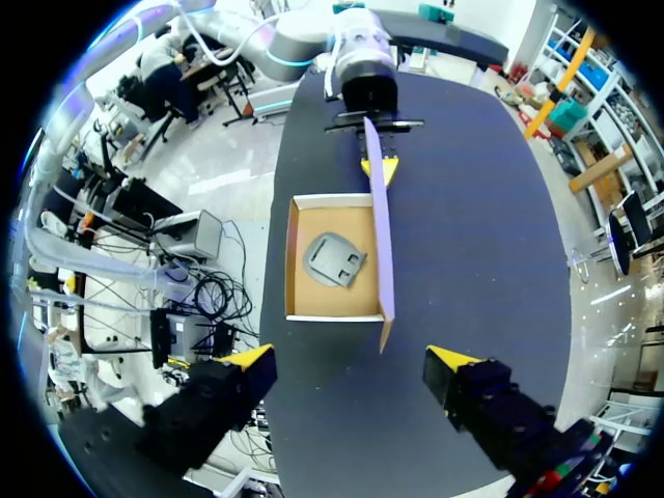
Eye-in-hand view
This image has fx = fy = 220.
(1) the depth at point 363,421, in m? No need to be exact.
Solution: Around 0.30 m.
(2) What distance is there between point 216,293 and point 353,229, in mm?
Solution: They're about 975 mm apart.
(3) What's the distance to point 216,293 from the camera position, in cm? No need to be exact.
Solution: Close to 101 cm.
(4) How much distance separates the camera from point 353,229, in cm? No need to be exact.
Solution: Roughly 37 cm.
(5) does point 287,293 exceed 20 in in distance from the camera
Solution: No.
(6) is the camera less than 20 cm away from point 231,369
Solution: Yes.
